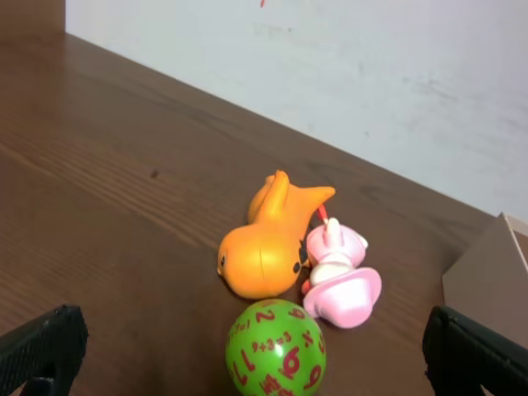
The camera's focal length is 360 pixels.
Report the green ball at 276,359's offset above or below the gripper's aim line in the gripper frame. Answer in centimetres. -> 10.6 centimetres down
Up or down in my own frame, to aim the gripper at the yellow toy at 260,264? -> down
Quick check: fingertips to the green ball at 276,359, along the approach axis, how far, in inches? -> 3.0 inches
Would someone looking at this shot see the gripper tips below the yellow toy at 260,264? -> yes
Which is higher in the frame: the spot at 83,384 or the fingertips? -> the fingertips
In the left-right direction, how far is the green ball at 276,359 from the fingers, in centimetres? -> 1.7 centimetres right
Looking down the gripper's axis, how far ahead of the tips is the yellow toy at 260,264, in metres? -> 0.154 metres
